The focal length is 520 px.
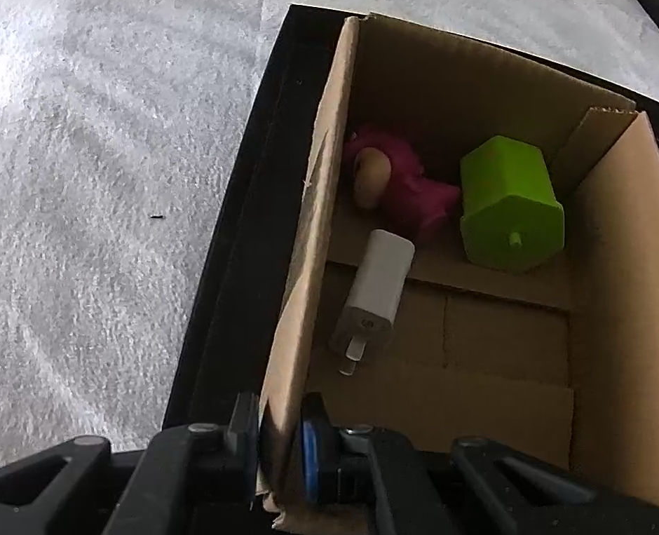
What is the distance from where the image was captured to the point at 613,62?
0.38 metres

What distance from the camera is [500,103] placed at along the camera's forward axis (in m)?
0.22

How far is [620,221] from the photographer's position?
211 mm

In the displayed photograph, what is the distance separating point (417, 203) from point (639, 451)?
5.56 inches

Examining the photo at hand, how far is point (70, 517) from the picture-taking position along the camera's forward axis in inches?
2.63

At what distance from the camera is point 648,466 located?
0.528 feet

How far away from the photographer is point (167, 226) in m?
0.24

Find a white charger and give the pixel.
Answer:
(376, 282)

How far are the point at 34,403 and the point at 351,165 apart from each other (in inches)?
7.00

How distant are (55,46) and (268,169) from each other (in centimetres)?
18.2

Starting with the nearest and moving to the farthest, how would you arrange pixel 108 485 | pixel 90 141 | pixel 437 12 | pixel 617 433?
pixel 108 485 → pixel 617 433 → pixel 90 141 → pixel 437 12

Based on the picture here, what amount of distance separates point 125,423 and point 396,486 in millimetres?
153

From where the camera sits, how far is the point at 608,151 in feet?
0.74

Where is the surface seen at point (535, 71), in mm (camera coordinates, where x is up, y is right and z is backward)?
(88, 95, -213)

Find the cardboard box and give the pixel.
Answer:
[310, 261]

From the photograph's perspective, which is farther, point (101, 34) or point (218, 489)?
point (101, 34)

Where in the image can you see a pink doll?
(394, 180)

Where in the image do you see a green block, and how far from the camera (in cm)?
(510, 205), 21.2 cm

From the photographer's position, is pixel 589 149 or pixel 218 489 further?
pixel 589 149

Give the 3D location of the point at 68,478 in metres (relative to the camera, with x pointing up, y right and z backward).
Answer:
(-0.035, -0.042, -0.073)

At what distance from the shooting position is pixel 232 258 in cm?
23.8
